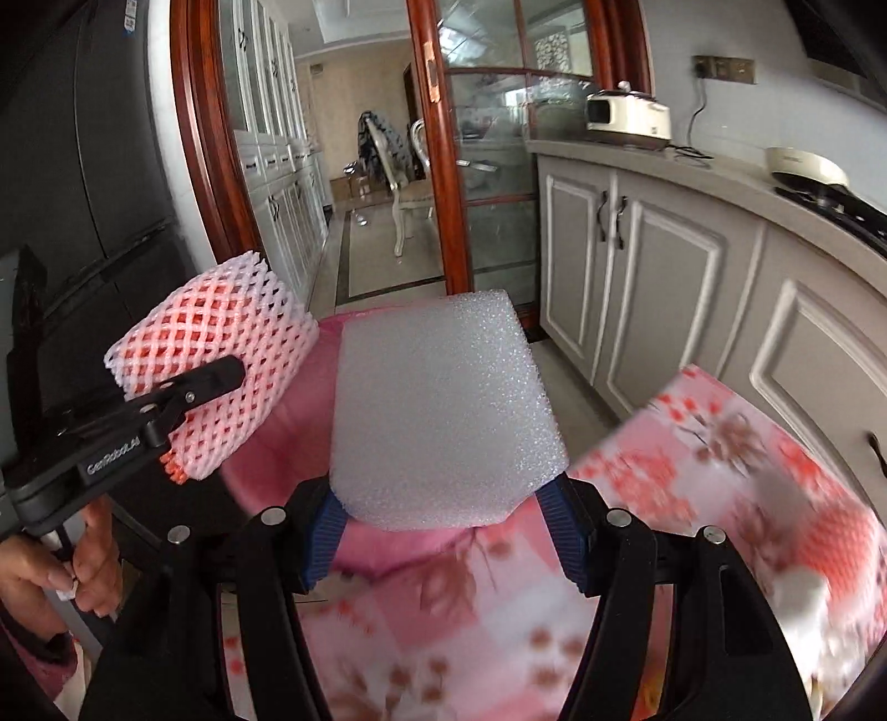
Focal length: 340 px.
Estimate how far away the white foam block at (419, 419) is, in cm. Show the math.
Real size ~ 6.0 cm
Edge pixels: (333, 437), (545, 395)
Apparent size = sqrt((545 - 333)**2 + (437 - 395)**2) = 216 px
Distance = focal length * real size / apparent size = 340 * 6.0 / 216 = 9.4 cm
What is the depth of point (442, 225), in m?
1.109
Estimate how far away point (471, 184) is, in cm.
108.1
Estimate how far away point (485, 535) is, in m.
0.220
